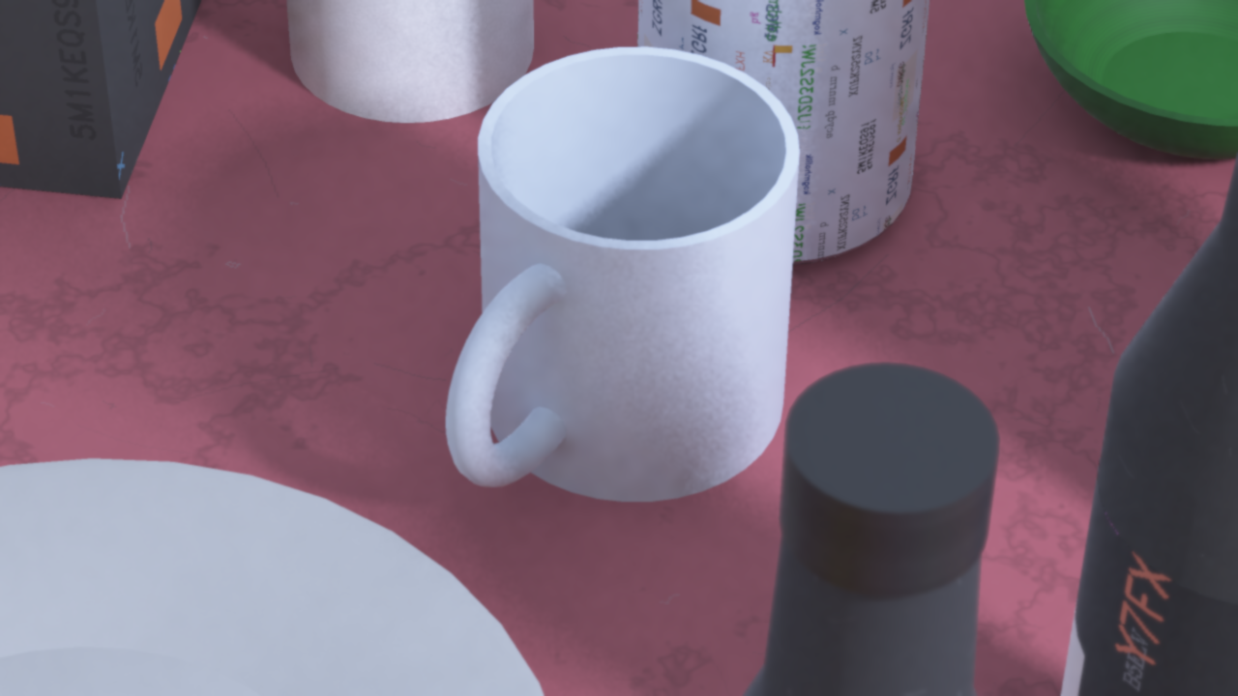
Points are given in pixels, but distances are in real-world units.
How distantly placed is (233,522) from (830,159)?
17.9 centimetres

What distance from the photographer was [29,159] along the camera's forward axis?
2.691 ft

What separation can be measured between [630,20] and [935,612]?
469 millimetres

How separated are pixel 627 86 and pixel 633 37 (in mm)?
134

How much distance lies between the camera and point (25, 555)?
28.11 inches

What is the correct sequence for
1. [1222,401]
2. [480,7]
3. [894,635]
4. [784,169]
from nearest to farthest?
[894,635] → [1222,401] → [784,169] → [480,7]

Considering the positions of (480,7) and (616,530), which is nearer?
(616,530)

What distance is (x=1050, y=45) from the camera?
828 millimetres

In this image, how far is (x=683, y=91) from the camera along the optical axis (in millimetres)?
748

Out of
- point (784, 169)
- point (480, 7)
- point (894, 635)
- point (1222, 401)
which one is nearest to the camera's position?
point (894, 635)

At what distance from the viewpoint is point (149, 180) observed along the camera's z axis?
2.730 ft

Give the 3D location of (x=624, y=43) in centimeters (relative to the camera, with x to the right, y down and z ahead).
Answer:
(0.2, -8.7, 87.9)

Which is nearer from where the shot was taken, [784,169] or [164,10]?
[784,169]

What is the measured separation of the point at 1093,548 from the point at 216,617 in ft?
0.706

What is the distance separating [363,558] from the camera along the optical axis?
0.709 meters

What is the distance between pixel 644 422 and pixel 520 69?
17.0 cm

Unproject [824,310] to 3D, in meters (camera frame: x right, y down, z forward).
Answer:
(0.053, -0.010, 0.796)

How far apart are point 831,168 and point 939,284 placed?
46mm

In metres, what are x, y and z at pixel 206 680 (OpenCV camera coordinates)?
(-0.093, 0.075, 0.697)

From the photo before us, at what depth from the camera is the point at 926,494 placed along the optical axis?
424 mm

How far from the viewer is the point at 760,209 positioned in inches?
27.60

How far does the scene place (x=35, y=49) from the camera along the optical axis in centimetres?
79.4
